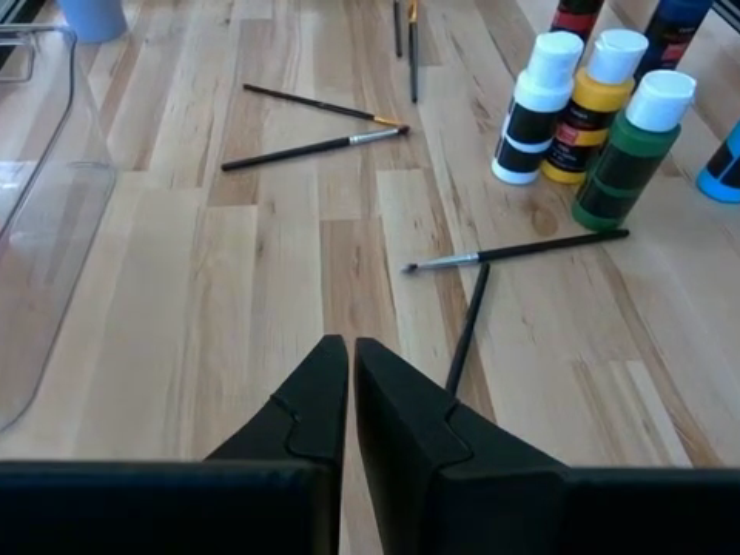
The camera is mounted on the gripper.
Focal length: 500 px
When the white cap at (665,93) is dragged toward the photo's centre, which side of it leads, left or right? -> left
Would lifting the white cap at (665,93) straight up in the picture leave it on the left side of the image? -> no
